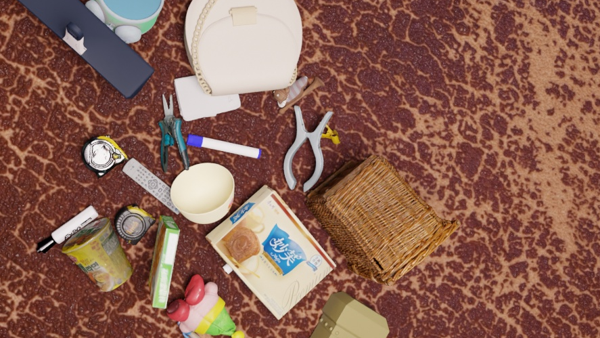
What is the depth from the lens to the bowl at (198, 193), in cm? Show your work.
Opposite edges: (170, 192), (234, 192)
Physical size across the line of sight: about 12.0 cm
Size in pixels = 234 - 170 = 64 px
Focal length: about 620 px
Depth = focal length * physical size / size in pixels = 620 * 12.0 / 64 = 116.2 cm
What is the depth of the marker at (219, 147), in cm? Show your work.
Opposite edges: (186, 139), (261, 154)
Physical size across the line of sight: about 14.5 cm
Size in pixels = sqrt((261 - 186)^2 + (154 - 139)^2) = 76 px
Depth = focal length * physical size / size in pixels = 620 * 14.5 / 76 = 118.3 cm
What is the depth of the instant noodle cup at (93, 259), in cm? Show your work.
Opposite edges: (81, 227), (120, 285)
Physical size across the line of sight: about 12.6 cm
Size in pixels = sqrt((120 - 81)^2 + (285 - 227)^2) = 70 px
Depth = focal length * physical size / size in pixels = 620 * 12.6 / 70 = 111.6 cm
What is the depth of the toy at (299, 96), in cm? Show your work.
Opposite edges: (278, 112), (323, 81)
Physical size across the line of sight: about 10.4 cm
Size in pixels = sqrt((323 - 278)^2 + (112 - 81)^2) = 55 px
Depth = focal length * physical size / size in pixels = 620 * 10.4 / 55 = 117.2 cm
